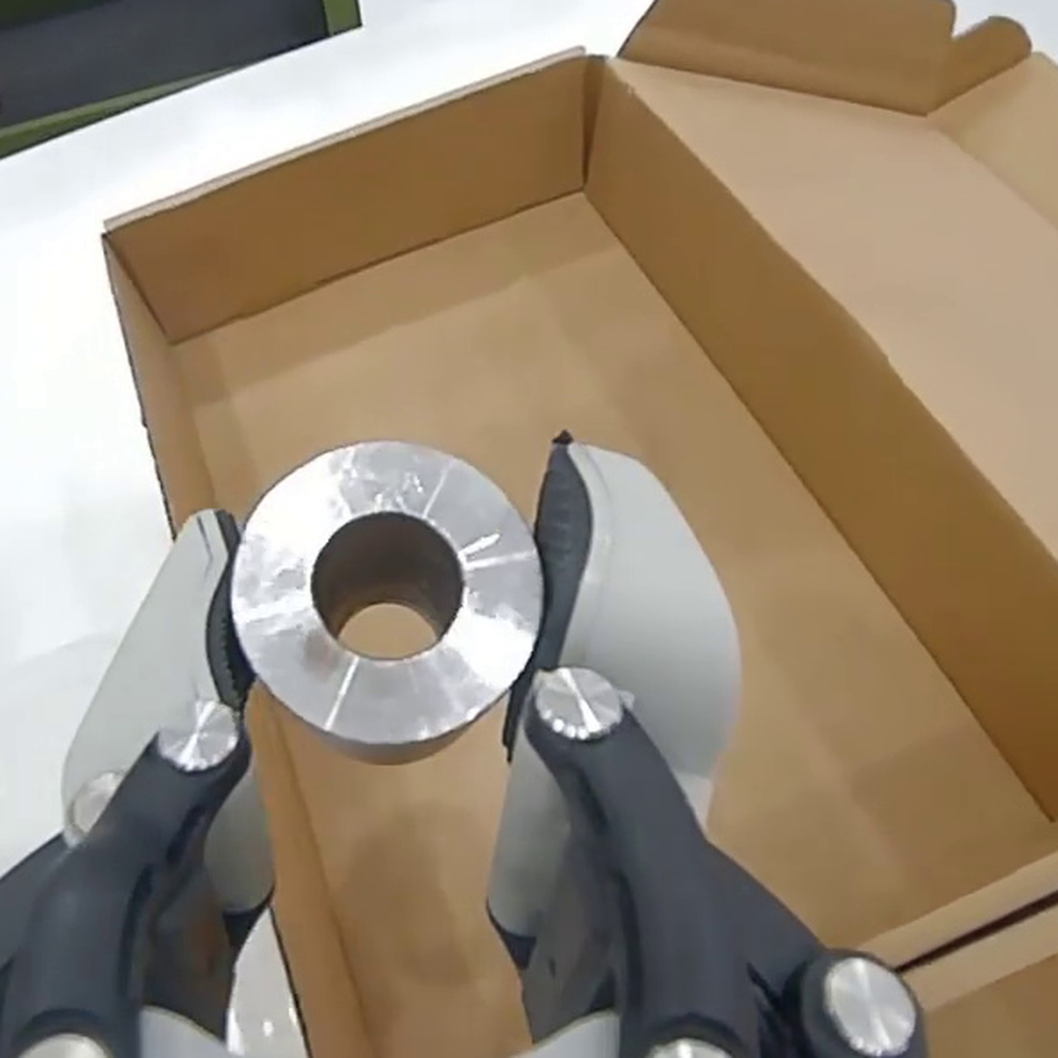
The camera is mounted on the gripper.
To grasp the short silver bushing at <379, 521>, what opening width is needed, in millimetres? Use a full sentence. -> A grasp on the short silver bushing at <379, 521> requires a jaw opening of about 40 millimetres.
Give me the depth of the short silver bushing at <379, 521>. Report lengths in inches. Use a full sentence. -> In camera coordinates, the short silver bushing at <379, 521> has a depth of 5 inches.
